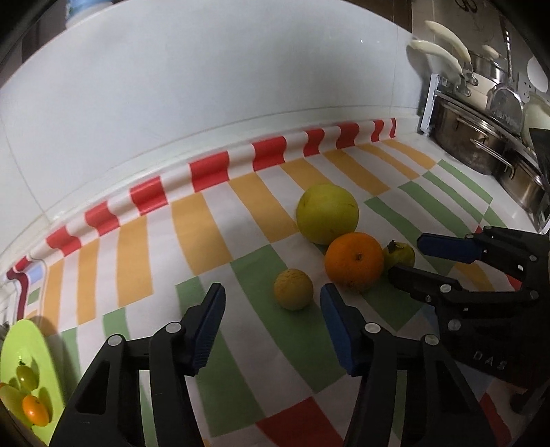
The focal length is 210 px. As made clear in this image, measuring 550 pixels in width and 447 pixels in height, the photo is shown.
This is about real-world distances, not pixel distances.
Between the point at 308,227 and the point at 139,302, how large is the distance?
0.147 m

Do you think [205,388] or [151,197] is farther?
[151,197]

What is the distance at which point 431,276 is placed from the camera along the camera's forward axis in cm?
9.8

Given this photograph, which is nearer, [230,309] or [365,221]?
[230,309]

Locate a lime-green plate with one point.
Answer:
[24,344]

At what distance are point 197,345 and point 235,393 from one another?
59 millimetres

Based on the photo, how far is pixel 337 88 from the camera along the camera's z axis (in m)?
0.244

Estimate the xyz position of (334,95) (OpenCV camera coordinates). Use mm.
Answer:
(91, -202, 251)

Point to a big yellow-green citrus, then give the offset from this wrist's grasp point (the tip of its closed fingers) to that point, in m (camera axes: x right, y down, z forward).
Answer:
(327, 213), offset (0.038, -0.049, 0.013)

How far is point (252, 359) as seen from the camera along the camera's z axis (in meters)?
0.113

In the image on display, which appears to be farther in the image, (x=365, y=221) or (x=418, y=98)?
(x=418, y=98)

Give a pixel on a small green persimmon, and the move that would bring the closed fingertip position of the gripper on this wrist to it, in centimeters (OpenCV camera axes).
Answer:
(400, 253), offset (9.3, -2.0, 0.2)

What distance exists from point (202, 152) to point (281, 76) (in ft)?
0.431

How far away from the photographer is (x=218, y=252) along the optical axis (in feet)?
0.560

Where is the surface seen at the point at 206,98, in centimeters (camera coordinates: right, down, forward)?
(-7.0, -14.4, 18.4)

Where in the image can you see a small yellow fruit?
[293,289]

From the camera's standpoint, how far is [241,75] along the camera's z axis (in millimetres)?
181

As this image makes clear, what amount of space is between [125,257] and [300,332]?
17.3cm

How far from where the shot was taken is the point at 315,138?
255 millimetres

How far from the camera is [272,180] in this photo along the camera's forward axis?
236mm

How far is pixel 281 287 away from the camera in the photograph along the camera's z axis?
0.418 ft
